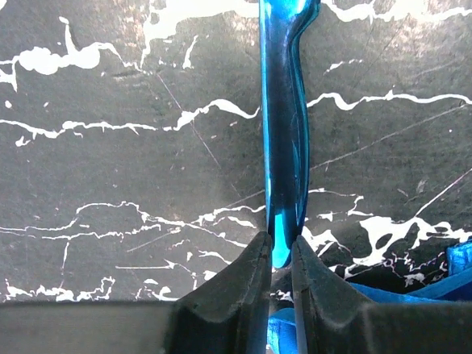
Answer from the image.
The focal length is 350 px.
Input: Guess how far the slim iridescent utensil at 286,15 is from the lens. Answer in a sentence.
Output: The camera depth at the slim iridescent utensil at 286,15 is 11.0 cm.
